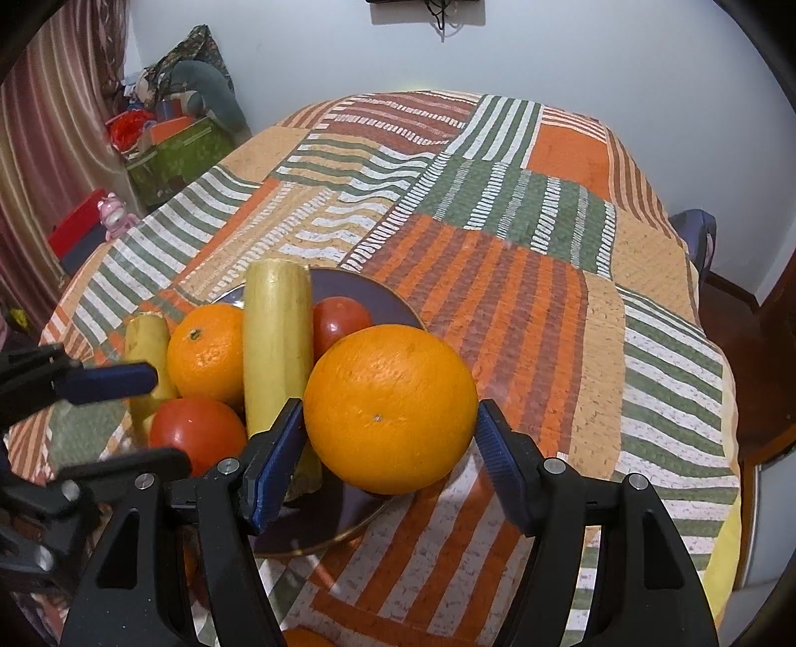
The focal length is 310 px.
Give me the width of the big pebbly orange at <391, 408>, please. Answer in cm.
About 6.2 cm.

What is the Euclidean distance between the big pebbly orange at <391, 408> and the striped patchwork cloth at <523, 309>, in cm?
About 14.2 cm.

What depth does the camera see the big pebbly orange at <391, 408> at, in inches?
About 3.7 in.

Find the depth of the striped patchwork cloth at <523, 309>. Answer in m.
About 0.195 m.

